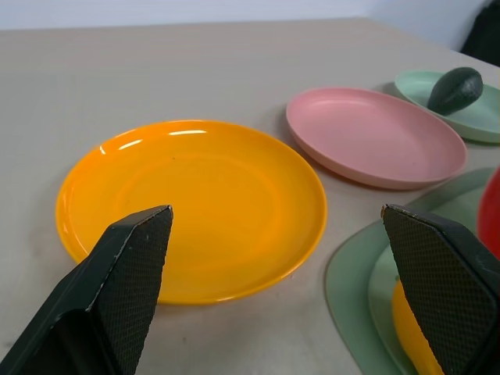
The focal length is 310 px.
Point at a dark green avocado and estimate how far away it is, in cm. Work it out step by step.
Position in the image: (458, 87)
Edges: (445, 73), (463, 109)
Apparent size = sqrt((463 - 445)^2 + (109 - 73)^2) = 40 px
Actual size: about 5.5 cm
Distance = focal length * actual size / apparent size = 310 * 5.5 / 40 = 42.6 cm
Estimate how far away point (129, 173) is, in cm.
25.5
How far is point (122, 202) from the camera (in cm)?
22.9
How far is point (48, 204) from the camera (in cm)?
22.4
